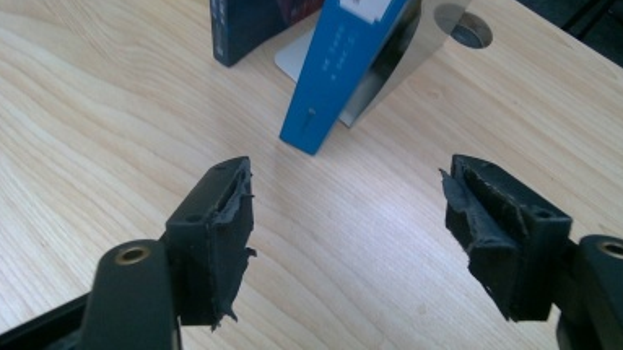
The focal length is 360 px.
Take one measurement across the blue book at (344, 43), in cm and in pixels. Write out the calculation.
Real span ≈ 2.7 cm
Opposite edges: (317, 27), (372, 59)
Span in the image = sqrt((372 - 317)^2 + (59 - 27)^2) = 64 px
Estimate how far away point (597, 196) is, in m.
0.271
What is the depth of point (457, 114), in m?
0.284
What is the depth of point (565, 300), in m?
0.066
